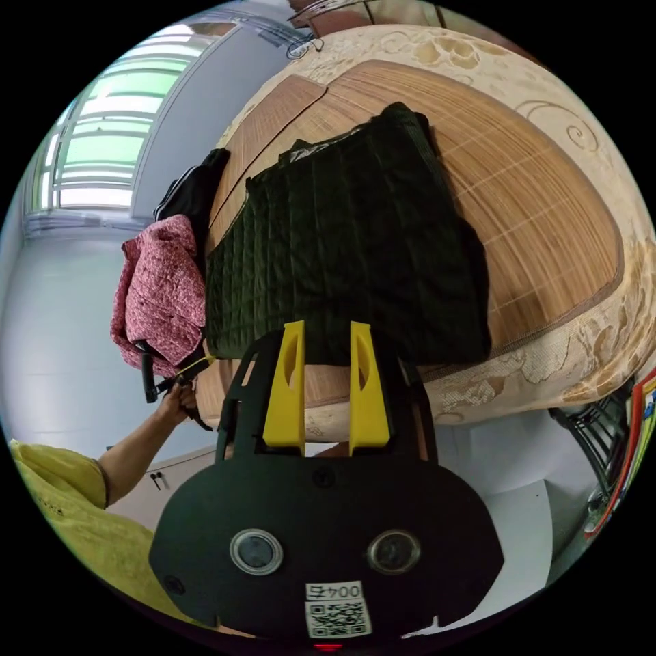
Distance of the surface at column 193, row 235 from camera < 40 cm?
Nope.

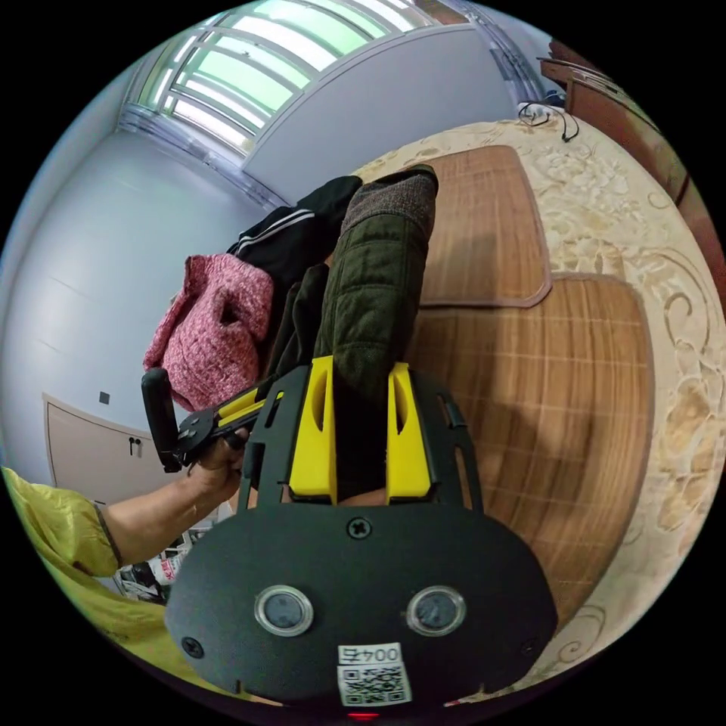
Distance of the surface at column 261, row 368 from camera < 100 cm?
Yep.

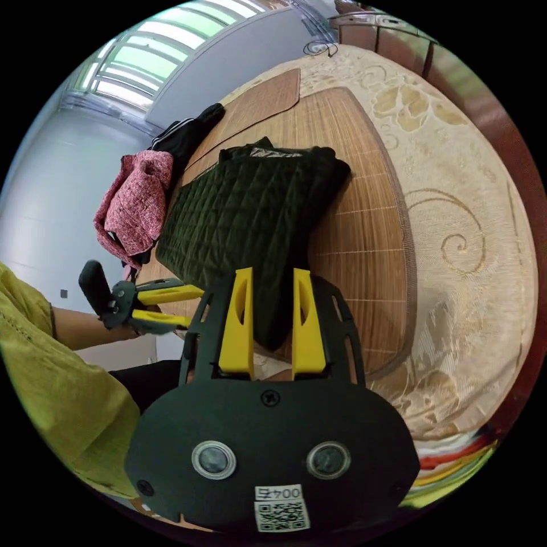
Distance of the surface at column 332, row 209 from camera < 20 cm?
Nope.

